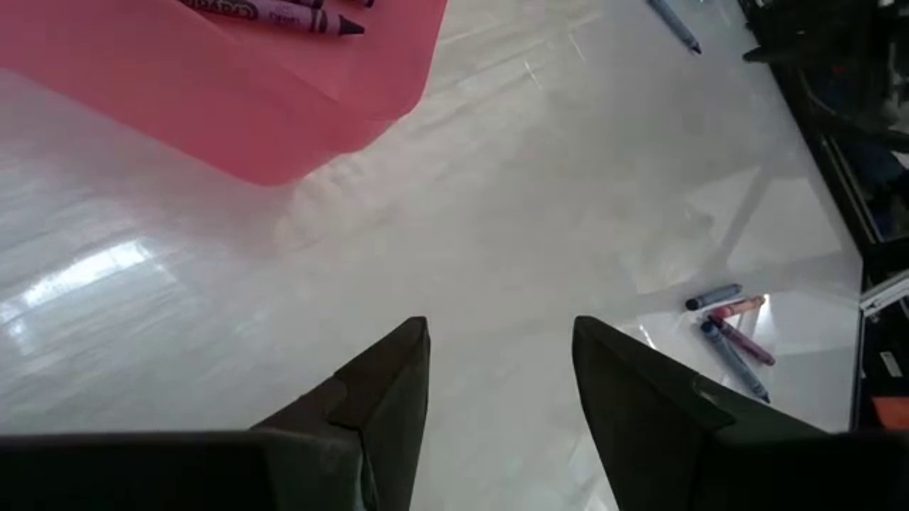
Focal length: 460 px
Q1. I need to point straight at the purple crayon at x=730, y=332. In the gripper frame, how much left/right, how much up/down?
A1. Right: 21.1 cm, then down: 12.7 cm.

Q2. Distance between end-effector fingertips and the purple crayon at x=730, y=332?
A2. 33.9 cm.

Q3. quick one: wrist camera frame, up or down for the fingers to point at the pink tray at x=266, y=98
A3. Up.

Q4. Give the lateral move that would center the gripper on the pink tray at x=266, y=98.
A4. Left: 5.8 cm.

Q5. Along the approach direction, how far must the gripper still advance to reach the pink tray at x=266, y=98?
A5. 2.5 cm.

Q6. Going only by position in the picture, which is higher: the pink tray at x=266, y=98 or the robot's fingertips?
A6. The pink tray at x=266, y=98.

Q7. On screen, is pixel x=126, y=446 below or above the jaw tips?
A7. Below.

